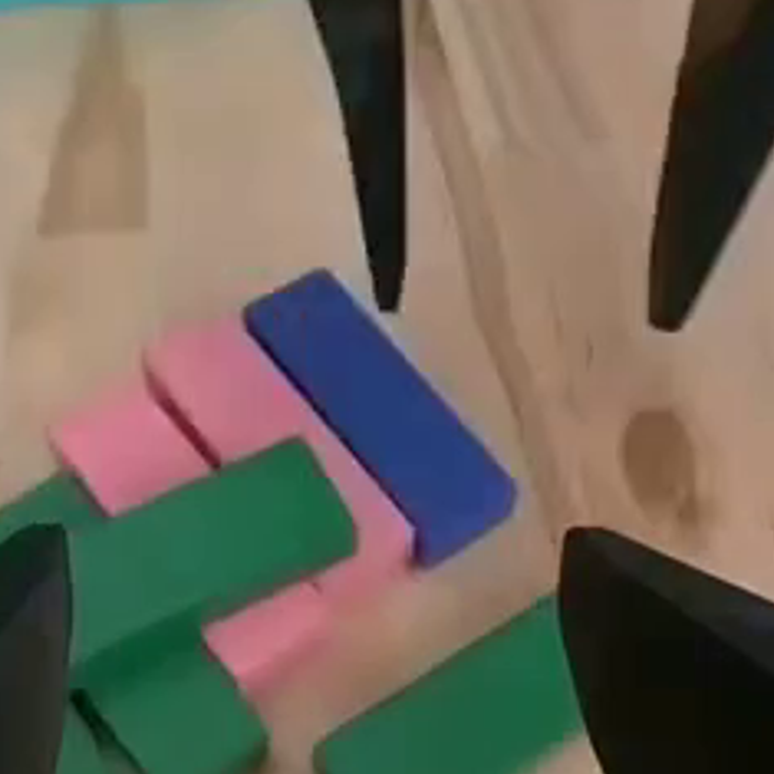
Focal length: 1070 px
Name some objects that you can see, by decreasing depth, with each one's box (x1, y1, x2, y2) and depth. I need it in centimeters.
pink wooden block: [145, 319, 412, 599]; 24.4 cm
blue wooden block: [247, 270, 517, 567]; 24.0 cm
pink wooden block: [49, 389, 329, 692]; 23.7 cm
green wooden block: [69, 438, 356, 688]; 20.4 cm

